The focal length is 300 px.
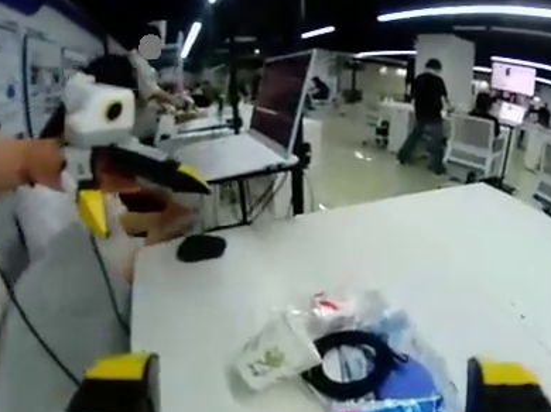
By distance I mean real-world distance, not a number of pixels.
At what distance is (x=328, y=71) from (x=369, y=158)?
8.463 feet

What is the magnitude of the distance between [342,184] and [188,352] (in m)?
2.860

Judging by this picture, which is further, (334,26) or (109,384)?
(334,26)

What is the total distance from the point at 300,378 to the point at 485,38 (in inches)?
247.21

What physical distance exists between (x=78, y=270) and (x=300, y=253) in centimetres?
40.9

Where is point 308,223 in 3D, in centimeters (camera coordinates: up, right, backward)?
(-4.1, 7.7, -68.7)

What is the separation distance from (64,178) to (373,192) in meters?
2.874

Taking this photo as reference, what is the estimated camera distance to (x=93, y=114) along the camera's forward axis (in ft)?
0.848

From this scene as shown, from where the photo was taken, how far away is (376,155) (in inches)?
162.49

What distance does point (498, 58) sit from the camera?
3875 mm

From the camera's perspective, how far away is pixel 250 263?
0.551m

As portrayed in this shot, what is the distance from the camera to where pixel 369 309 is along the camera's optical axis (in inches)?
14.75

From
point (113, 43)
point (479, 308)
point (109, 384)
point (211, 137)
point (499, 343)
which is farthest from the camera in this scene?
point (113, 43)

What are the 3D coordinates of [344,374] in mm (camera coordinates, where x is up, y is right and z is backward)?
(-205, 80, -313)

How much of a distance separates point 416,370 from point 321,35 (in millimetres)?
6166

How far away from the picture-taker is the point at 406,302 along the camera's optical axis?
425 mm

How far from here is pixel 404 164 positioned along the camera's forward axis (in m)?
3.770

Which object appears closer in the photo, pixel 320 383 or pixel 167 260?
pixel 320 383

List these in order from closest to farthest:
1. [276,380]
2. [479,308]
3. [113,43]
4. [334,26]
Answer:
[276,380] < [479,308] < [113,43] < [334,26]

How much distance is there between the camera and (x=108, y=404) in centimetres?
6.6

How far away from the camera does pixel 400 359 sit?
0.973ft

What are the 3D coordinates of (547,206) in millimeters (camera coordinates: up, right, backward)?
(53, 2109, -1600)

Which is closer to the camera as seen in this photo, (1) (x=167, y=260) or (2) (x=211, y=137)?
(1) (x=167, y=260)
